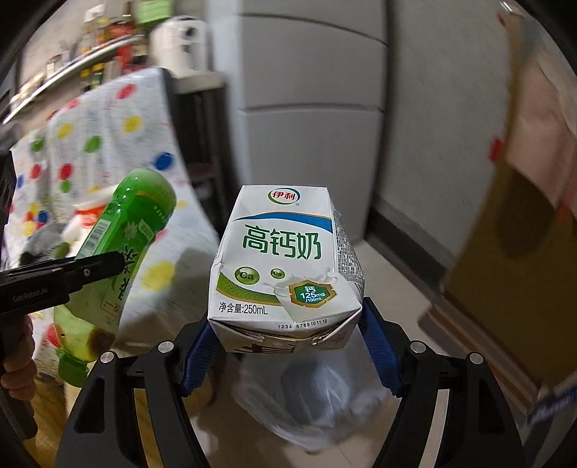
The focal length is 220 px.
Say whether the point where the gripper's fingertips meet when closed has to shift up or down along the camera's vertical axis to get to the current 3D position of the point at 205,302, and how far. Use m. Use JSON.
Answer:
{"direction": "down", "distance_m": 0.044}

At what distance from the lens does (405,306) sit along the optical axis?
29.16 inches

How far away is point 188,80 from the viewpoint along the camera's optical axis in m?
0.439

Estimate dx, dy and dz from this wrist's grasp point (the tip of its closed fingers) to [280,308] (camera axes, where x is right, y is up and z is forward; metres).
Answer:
(-0.006, 0.009, -0.037)

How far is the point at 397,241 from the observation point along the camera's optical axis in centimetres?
91.3

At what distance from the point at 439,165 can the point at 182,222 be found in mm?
785

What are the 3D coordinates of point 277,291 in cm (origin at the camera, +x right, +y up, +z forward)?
(-0.6, -2.1, 9.8)

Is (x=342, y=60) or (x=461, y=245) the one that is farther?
(x=461, y=245)

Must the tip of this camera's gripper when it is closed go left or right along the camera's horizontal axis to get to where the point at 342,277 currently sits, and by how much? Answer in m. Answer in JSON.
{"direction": "right", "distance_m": 0.024}

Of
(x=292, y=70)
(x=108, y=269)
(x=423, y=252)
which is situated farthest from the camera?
(x=423, y=252)

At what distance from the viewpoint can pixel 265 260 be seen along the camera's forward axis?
0.110 metres

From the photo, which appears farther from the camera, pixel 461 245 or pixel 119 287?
pixel 461 245

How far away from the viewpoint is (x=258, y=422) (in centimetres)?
46.4

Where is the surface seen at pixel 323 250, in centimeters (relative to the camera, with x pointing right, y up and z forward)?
(1.7, -0.3, 11.5)

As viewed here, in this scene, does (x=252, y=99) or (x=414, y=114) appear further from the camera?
(x=414, y=114)

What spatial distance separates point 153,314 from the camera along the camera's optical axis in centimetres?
23.7

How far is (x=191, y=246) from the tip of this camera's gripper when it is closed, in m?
0.211

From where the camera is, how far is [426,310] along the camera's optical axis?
713 mm

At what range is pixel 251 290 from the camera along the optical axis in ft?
0.320

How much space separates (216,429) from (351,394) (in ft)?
1.304

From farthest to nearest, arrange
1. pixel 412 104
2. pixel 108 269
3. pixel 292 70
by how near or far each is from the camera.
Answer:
pixel 412 104 → pixel 292 70 → pixel 108 269

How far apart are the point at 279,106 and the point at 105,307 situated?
0.562 meters

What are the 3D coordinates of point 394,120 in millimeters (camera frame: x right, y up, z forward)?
(401, 482, 693)

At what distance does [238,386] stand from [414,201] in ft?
2.756

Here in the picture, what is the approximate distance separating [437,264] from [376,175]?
46.3cm

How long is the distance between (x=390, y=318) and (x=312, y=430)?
0.538 m

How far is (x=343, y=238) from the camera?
12.3 cm
